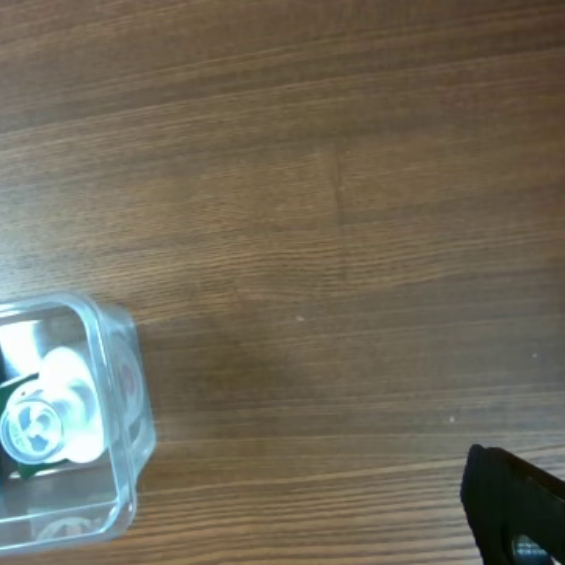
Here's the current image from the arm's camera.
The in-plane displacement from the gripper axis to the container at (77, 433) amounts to 10.2 cm left and 15.7 cm down.
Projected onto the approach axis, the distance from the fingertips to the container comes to 18.7 cm.
